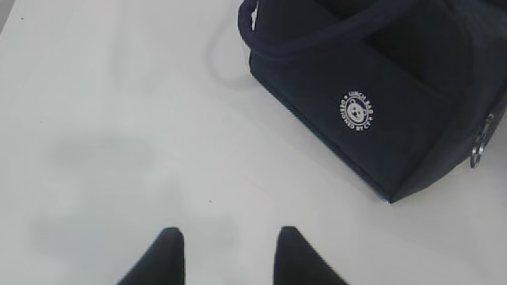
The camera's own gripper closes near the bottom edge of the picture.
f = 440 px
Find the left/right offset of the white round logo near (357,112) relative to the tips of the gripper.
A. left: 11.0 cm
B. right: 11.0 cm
B.
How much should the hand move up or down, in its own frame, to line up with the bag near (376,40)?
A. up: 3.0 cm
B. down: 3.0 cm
A.
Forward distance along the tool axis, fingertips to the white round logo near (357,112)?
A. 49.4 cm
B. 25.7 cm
B.
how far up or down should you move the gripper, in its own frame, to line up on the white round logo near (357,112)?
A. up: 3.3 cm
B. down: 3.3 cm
B.
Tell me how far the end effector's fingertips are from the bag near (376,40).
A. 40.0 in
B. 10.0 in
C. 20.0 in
B.
